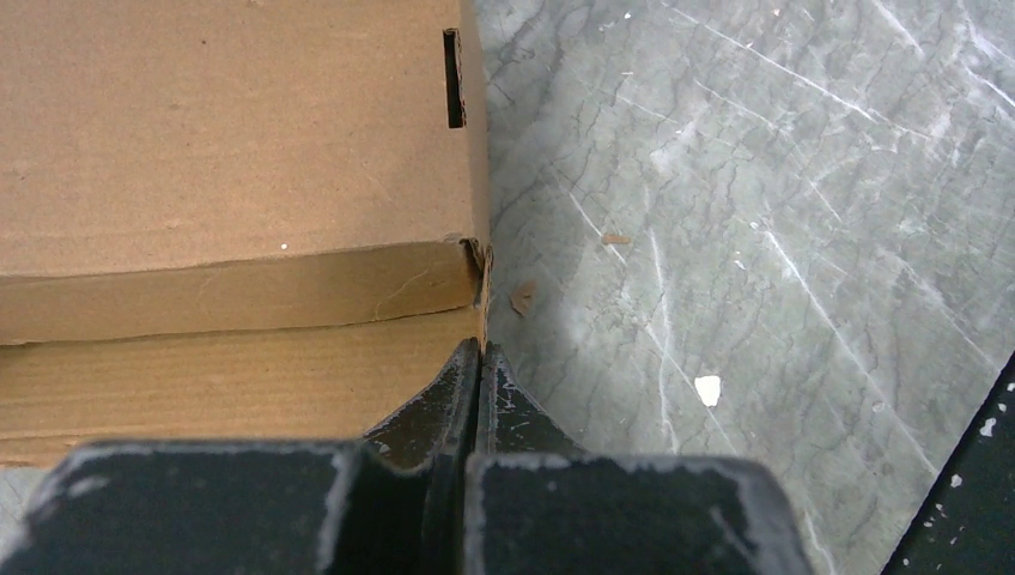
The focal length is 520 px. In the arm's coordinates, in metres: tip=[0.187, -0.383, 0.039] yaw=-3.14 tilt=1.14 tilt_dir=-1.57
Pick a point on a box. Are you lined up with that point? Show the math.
Box: at (244, 244)
Going straight down, the gripper lands at: (487, 360)
Gap right in the image ≈ -0.059 m
Gap up in the image ≈ 0.021 m
Image right, in the arm's axes = (cos(yaw), sin(yaw)) = (cos(-3.14), sin(-3.14)) = (-1.000, -0.002)
Image up, in the arm's axes = (-sin(yaw), cos(yaw)) = (0.002, -1.000)
Move = gap right × image right + gap up × image up = -0.059 × (-1.000, -0.002) + 0.021 × (0.002, -1.000) = (0.059, -0.021) m
New position = tip + move = (0.187, -0.383) + (0.059, -0.021) = (0.246, -0.404) m
Length of the move = √(0.059² + (-0.021)²) = 0.063 m
Lined up (within 0.02 m)? 0.063 ≥ 0.02, so no
